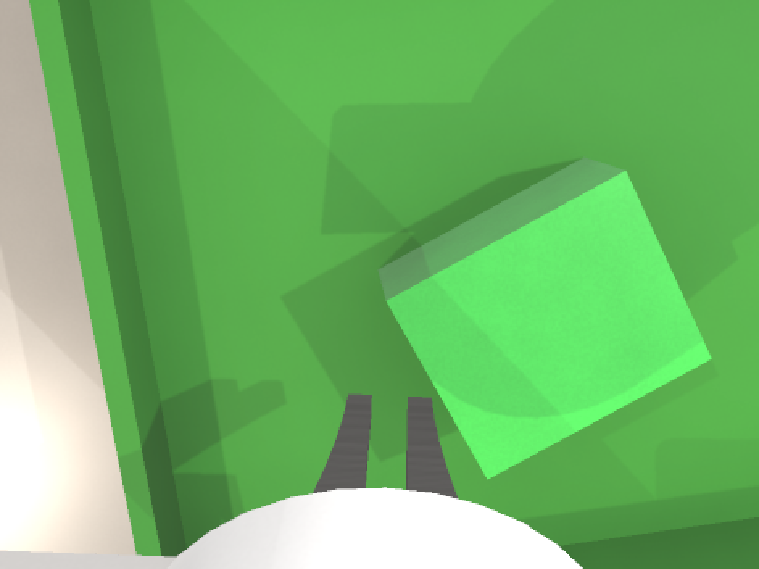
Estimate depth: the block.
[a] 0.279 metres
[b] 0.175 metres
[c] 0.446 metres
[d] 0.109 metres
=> [b] 0.175 metres
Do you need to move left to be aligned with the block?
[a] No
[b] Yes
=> [a] No
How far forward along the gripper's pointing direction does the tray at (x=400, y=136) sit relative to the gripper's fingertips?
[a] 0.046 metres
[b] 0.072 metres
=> [a] 0.046 metres
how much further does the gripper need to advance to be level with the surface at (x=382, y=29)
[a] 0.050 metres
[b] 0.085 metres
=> [a] 0.050 metres
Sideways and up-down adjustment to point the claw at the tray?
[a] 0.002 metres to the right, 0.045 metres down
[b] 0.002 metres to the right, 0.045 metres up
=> [b] 0.002 metres to the right, 0.045 metres up
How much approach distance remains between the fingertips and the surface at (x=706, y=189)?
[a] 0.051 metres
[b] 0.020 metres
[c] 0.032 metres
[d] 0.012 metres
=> [a] 0.051 metres
